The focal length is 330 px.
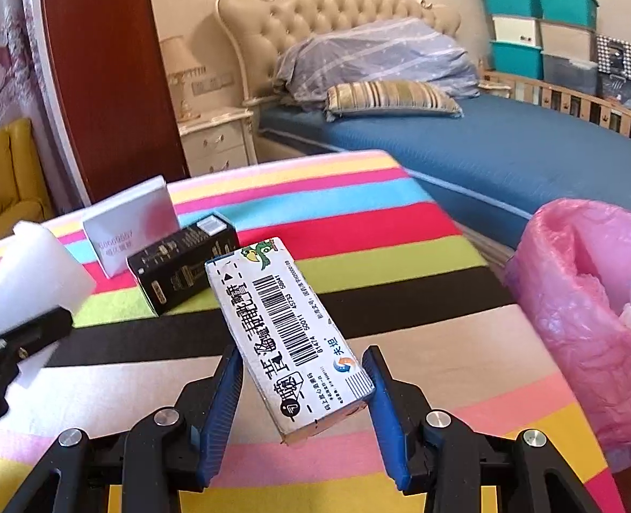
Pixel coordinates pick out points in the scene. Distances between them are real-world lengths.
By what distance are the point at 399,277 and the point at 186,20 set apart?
79.02 inches

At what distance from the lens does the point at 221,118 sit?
5.047ft

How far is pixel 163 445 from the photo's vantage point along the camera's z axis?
2.48 inches

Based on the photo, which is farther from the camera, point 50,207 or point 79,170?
point 50,207

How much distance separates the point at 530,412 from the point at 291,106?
1.809 m

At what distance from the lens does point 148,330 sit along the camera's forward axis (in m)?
0.219

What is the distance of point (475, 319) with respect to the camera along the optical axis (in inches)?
7.74

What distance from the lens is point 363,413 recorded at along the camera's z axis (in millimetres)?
155

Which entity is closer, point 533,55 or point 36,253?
point 36,253

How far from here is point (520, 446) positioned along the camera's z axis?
2.39 inches

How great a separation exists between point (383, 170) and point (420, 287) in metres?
0.224

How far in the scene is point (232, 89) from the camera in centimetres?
179.8

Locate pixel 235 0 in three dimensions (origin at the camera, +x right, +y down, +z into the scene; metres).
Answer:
(-0.436, -1.485, 1.456)

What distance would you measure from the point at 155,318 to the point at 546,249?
29.6 centimetres

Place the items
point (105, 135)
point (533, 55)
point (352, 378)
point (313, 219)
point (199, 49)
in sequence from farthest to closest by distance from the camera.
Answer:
point (533, 55), point (199, 49), point (105, 135), point (313, 219), point (352, 378)

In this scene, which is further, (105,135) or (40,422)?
(105,135)

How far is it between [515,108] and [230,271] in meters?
1.936

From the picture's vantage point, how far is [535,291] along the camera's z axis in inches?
7.70

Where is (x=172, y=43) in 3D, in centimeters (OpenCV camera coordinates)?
(-72.6, -113.0, 135.8)

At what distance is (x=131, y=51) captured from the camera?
1.877 feet

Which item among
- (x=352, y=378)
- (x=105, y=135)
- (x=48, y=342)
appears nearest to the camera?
(x=352, y=378)

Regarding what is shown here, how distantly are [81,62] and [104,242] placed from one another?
1.993 feet

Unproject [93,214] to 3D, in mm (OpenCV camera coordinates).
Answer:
(-201, -41, 252)
